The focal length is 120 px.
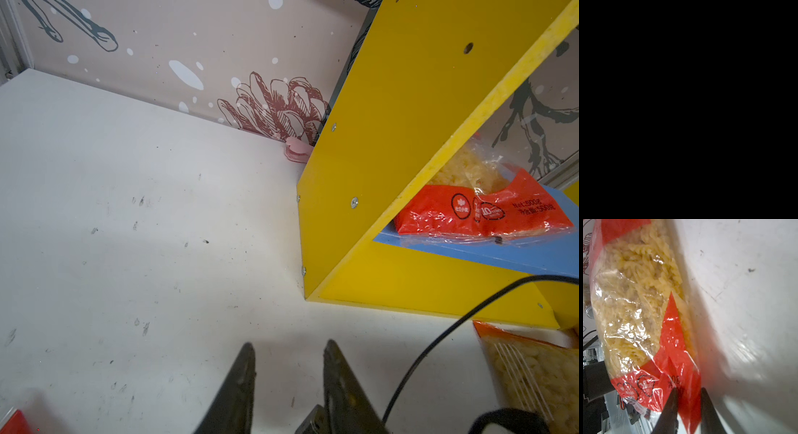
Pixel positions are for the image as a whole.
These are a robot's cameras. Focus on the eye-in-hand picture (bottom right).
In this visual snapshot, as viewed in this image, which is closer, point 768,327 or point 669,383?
point 768,327

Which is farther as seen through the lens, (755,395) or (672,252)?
(672,252)

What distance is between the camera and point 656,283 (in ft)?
0.300

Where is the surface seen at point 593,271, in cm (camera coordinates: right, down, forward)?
(-9.2, -4.9, 11.4)

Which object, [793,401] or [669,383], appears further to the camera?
[669,383]

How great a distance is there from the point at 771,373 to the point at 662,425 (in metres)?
0.060

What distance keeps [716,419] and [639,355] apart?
7.5cm

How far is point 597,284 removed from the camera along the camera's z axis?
111 millimetres

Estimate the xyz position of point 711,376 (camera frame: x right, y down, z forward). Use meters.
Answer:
(0.016, 0.036, 0.093)

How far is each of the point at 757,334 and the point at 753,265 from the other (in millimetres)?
33

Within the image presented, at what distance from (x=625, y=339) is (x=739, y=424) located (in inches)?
4.21

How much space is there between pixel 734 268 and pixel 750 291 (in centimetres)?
1.5

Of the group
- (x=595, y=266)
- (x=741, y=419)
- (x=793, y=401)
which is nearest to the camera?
(x=793, y=401)

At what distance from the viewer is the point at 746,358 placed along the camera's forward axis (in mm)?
72

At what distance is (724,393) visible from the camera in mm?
86

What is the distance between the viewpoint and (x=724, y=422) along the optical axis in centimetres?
8.9

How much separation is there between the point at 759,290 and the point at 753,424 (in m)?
0.072

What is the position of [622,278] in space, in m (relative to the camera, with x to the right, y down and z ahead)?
(-0.055, -0.036, 0.098)

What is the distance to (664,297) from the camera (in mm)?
91

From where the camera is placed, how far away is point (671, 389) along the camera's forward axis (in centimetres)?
9.1

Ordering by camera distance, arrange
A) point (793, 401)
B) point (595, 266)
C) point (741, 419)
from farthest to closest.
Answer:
point (595, 266) > point (741, 419) > point (793, 401)

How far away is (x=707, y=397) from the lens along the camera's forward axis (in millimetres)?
82

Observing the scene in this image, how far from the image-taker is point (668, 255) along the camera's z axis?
9.3 centimetres
